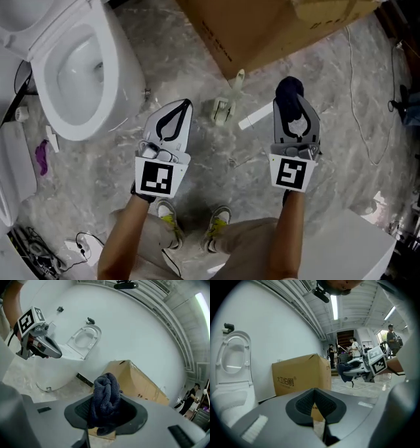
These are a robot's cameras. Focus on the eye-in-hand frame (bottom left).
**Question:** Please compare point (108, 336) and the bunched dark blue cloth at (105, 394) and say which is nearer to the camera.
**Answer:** bunched dark blue cloth at (105, 394)

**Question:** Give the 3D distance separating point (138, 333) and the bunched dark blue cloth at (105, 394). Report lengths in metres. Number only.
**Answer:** 1.344

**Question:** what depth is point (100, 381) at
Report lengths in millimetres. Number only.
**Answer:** 105

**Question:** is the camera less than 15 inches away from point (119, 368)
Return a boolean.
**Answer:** true

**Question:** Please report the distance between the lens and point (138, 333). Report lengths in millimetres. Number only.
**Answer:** 999

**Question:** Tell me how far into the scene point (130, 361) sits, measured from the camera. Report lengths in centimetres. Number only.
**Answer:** 24.2

